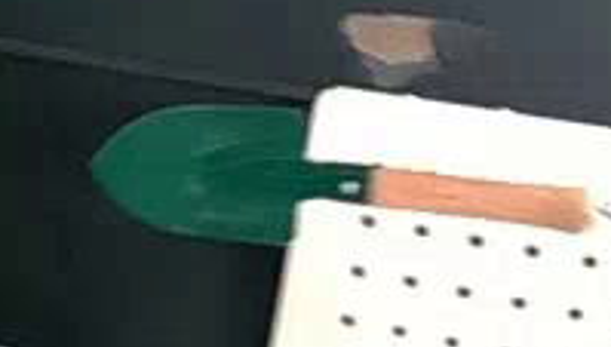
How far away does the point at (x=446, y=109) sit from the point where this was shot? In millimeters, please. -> It's roughly 370mm from the lens.
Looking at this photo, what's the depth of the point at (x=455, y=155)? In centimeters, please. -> 36.8cm.
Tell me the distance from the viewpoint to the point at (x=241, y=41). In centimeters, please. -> Around 43.1cm.
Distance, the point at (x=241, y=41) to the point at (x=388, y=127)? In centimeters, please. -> They're about 12.0cm apart.
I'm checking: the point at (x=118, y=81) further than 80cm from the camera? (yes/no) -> No.
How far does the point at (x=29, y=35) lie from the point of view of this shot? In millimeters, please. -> Close to 447mm.
